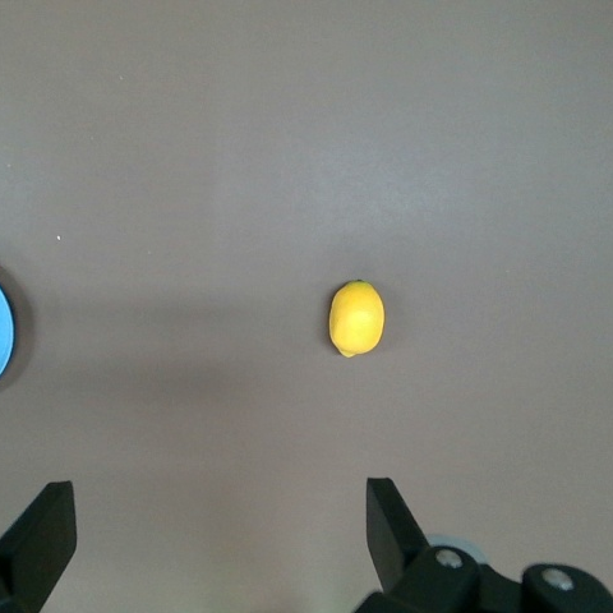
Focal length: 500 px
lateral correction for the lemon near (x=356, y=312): Right by 132 mm.
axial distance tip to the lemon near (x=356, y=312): 401 mm.
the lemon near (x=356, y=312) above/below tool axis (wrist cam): Up by 9 mm.
